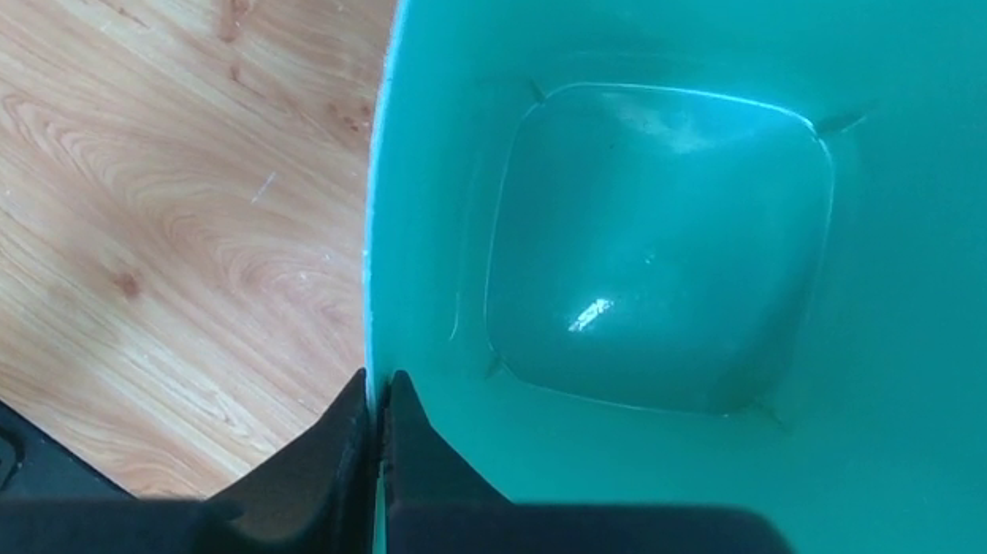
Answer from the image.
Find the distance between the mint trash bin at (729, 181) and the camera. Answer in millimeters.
The depth is 323 millimeters.
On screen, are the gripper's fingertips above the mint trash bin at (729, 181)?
No.
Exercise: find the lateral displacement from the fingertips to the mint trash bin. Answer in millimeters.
158 millimeters to the right or so.
